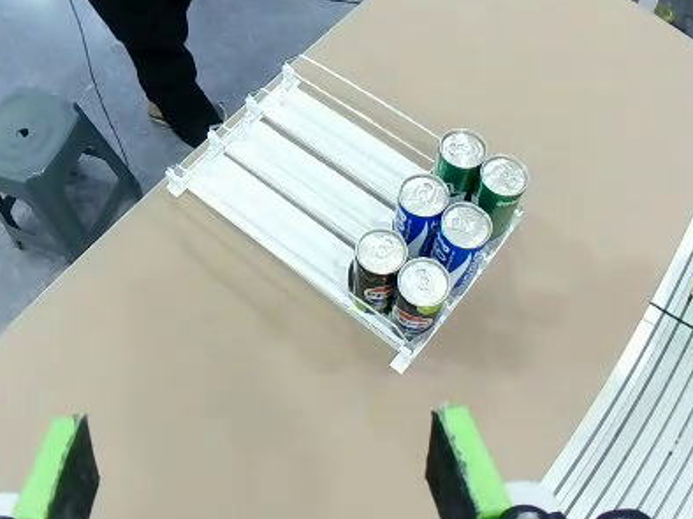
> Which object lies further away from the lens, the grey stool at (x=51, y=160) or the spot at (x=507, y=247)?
grey stool at (x=51, y=160)
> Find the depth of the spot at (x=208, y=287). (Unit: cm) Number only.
73.7
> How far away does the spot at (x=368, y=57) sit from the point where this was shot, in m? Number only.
0.894
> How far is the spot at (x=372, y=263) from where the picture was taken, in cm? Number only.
62.2
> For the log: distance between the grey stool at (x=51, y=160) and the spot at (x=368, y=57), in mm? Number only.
863
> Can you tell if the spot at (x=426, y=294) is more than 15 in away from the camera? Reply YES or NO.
YES
